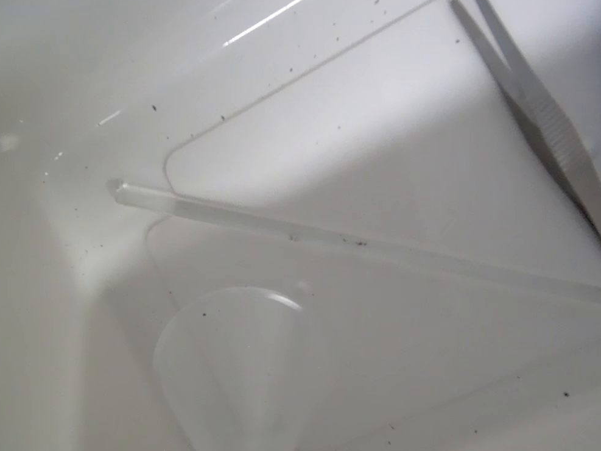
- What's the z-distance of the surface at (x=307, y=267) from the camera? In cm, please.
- Estimated at 16.9 cm.
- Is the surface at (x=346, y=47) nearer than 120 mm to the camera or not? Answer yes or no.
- No
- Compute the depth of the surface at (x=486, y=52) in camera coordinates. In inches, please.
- It's 6.4 in away.
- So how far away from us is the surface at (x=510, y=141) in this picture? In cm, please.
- The camera is 16.8 cm from the surface at (x=510, y=141).
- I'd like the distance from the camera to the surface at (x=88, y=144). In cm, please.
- The camera is 15.9 cm from the surface at (x=88, y=144).
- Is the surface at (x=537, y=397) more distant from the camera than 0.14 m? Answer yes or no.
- Yes
